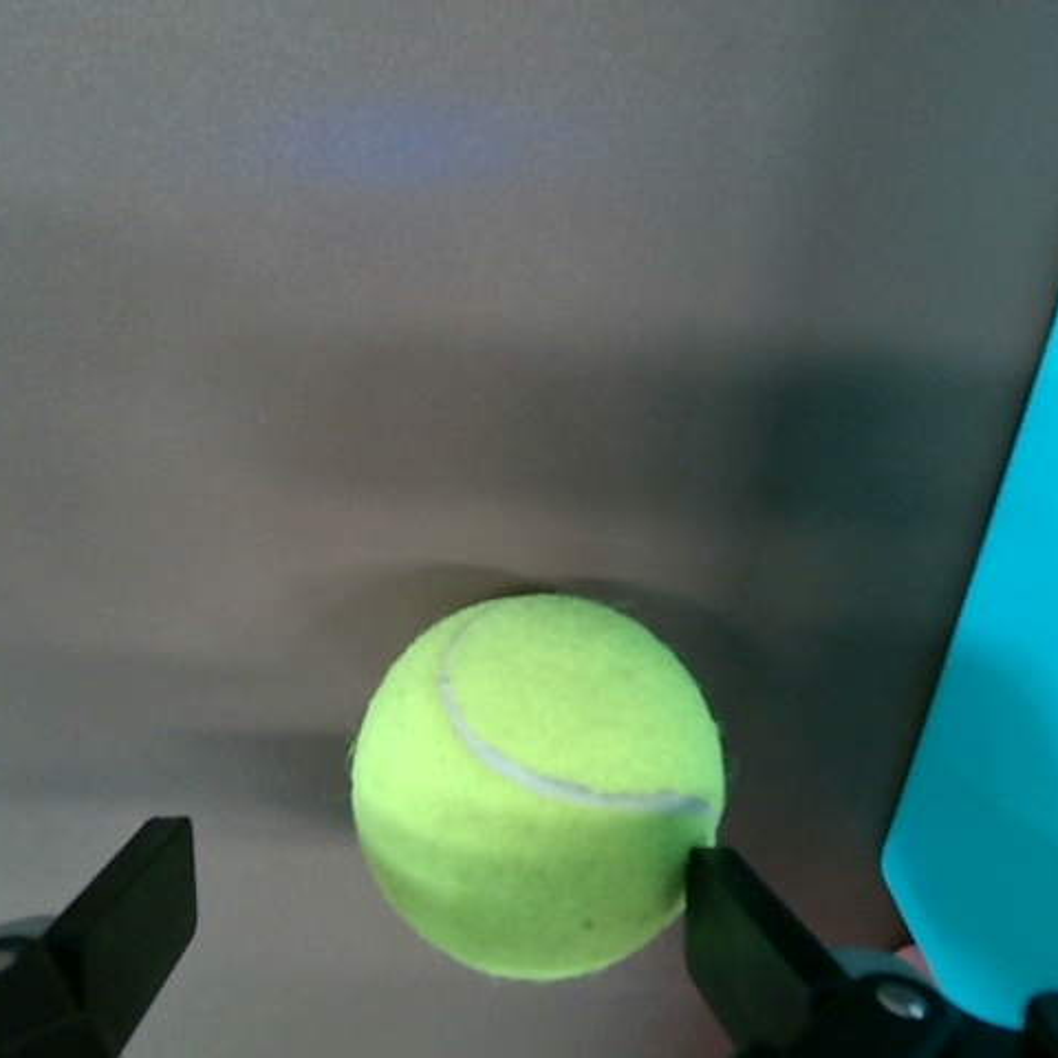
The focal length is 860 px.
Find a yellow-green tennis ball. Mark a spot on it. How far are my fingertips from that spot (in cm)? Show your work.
Where the fingertips would meet: pixel (452, 843), depth ~ 16.4 cm
Yellow-green tennis ball: pixel (538, 759), depth ~ 13.2 cm
Ahead = object depth - fingertip depth = 13.2 - 16.4 = -3.2 cm
Right of the fingertips ~ 1.6 cm
Down from the fingertips ~ -2.5 cm
Straight-line distance = sqrt(ahead**2 + right**2 + down**2) = sqrt((-3.2)**2 + 1.6**2 + (-2.5)**2) = 4.4 cm
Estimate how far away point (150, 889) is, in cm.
13.2
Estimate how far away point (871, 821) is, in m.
0.202
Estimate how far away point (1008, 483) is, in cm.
16.8
